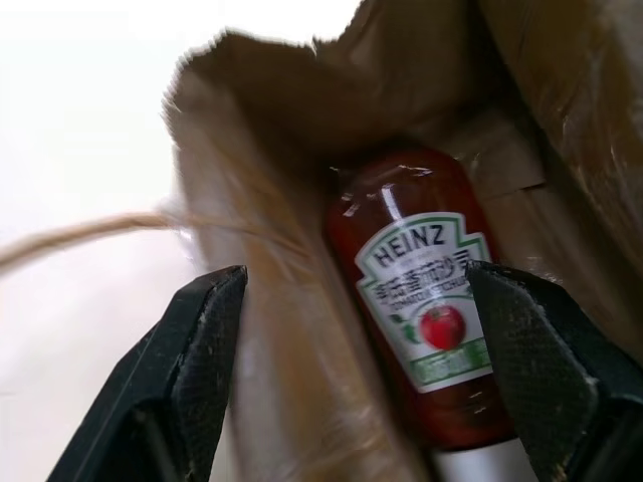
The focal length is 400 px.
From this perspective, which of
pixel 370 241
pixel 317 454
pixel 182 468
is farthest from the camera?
pixel 370 241

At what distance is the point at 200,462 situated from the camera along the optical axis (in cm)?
6.8

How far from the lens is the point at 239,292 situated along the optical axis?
3.42 inches

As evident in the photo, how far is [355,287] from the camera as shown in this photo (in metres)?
0.129

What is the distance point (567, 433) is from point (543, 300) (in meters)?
0.022

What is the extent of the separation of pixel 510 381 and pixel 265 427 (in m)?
0.052

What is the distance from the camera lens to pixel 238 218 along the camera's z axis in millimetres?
99

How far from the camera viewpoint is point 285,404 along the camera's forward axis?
8.7cm

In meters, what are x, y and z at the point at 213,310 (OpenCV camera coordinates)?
(-0.020, 0.013, 0.075)

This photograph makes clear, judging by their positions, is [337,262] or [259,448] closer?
[259,448]

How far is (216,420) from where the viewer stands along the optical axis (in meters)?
0.076

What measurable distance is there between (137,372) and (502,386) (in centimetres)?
7.3

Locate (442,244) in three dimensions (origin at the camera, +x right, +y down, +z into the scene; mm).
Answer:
(38, 1, 119)

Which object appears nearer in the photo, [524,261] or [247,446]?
[247,446]

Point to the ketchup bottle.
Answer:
(427, 311)

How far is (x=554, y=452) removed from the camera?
0.067 meters

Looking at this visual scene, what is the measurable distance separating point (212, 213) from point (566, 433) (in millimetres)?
84

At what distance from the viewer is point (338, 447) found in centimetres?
9.2
